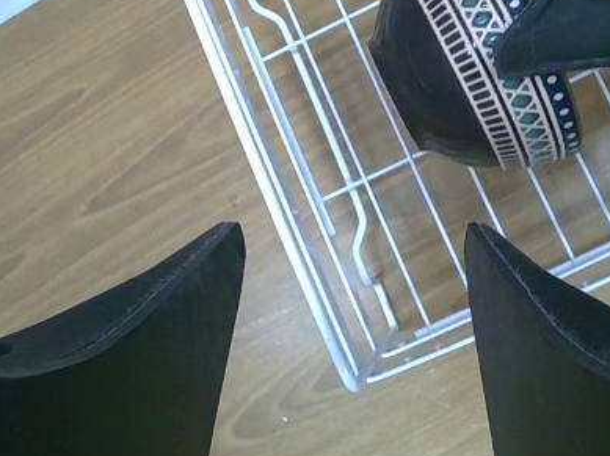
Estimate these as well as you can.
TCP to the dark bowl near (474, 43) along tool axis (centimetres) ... 8.9
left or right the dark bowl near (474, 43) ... right
